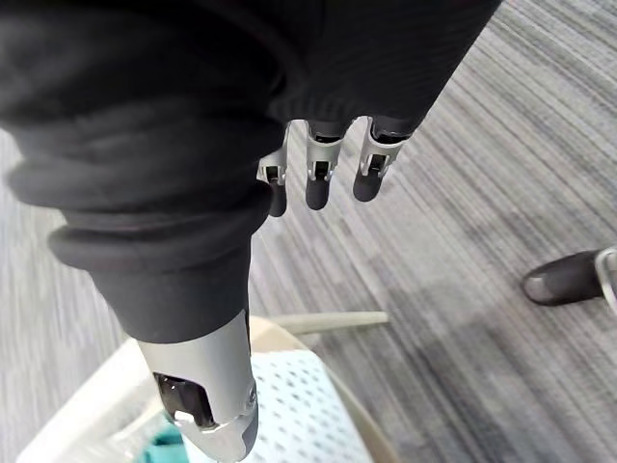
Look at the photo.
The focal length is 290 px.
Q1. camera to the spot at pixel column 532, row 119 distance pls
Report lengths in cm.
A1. 49.7 centimetres

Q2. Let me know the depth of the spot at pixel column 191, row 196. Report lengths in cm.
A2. 5.1 centimetres

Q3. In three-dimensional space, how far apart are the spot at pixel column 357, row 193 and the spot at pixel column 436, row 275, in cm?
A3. 45.6 centimetres

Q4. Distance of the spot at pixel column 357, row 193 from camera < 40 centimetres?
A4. yes

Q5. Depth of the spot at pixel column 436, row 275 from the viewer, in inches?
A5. 22.1 inches

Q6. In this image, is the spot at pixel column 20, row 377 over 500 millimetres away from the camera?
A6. yes

